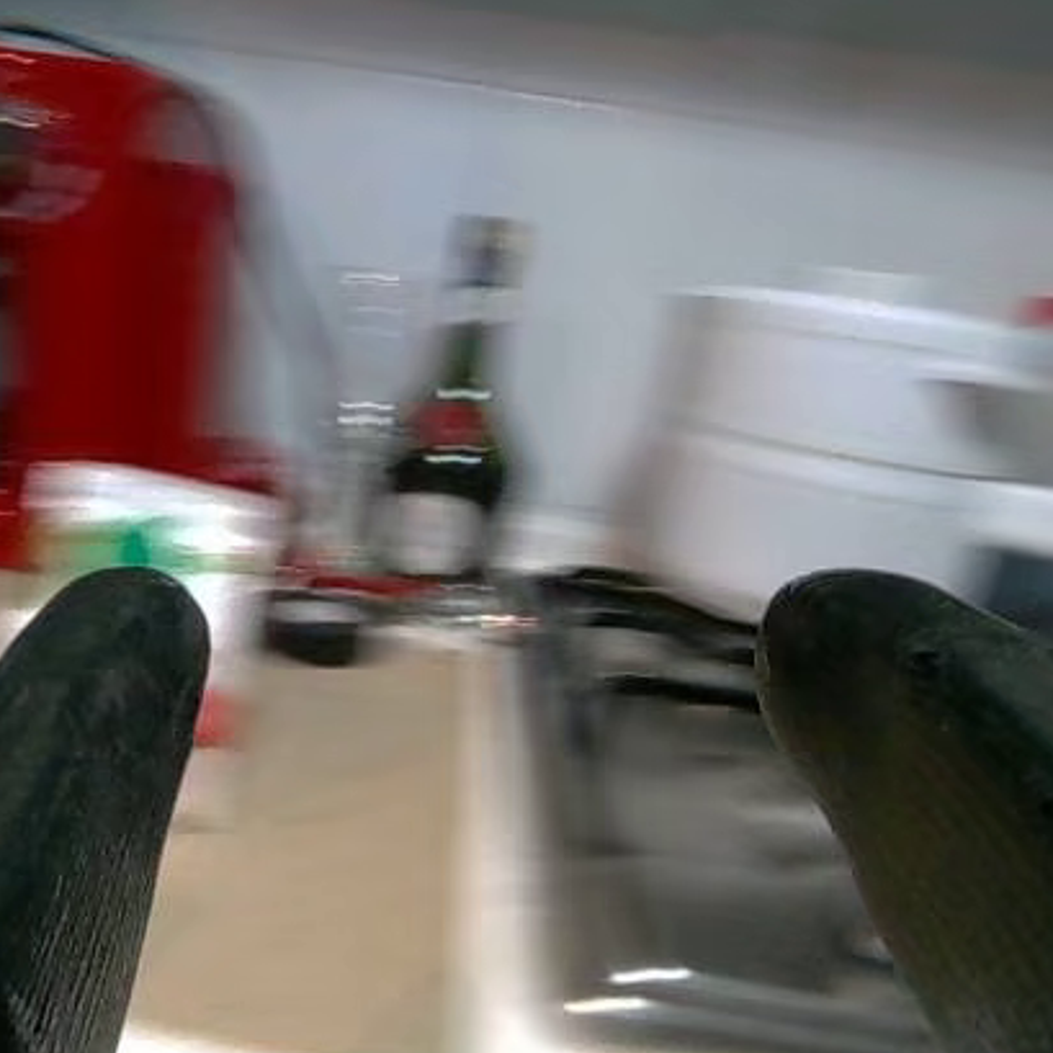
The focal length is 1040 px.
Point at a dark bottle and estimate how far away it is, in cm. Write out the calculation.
Location: (446, 475)
Edges: (431, 577), (491, 219)
Size in pixels = √((491 − 431)² + (577 − 219)²) = 363 px
Physical size ≈ 23.3 cm
Distance = focal length × physical size / size in pixels = 1040 × 23.3 / 363 = 66.8 cm
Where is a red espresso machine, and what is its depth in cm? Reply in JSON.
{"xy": [70, 160], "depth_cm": 53.5}
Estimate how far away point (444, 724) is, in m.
0.442
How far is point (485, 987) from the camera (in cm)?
27.6
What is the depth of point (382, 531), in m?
0.669
